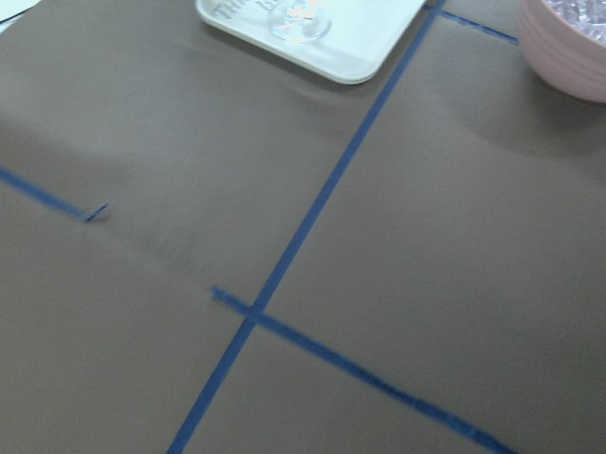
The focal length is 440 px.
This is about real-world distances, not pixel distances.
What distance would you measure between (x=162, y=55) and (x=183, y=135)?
4.21 inches

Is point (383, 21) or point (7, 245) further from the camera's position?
point (383, 21)

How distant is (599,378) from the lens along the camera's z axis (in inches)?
12.86

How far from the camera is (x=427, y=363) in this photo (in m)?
0.33

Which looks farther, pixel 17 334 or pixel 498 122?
pixel 498 122

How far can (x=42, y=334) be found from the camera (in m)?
0.33

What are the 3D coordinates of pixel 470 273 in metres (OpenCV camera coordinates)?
(0.137, 0.038, 0.362)

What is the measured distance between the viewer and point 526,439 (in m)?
0.31

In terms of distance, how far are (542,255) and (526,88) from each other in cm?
18.9

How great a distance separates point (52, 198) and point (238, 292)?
182 mm

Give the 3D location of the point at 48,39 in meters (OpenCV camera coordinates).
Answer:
(-0.266, -0.196, 0.463)

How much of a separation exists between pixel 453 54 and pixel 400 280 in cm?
26.6

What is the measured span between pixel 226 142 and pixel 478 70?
271 millimetres

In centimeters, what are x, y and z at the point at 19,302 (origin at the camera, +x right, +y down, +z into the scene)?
(-21.6, 5.7, 33.6)

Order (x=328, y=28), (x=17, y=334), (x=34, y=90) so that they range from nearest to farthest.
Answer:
(x=17, y=334)
(x=34, y=90)
(x=328, y=28)

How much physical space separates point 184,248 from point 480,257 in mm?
246

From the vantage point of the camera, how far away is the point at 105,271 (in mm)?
350

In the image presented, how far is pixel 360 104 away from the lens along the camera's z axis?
439mm

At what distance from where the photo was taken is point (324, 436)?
0.30 meters

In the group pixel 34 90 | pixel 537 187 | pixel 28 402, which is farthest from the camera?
pixel 34 90

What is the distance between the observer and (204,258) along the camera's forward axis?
360 mm

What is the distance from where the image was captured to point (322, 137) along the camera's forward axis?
16.51 inches
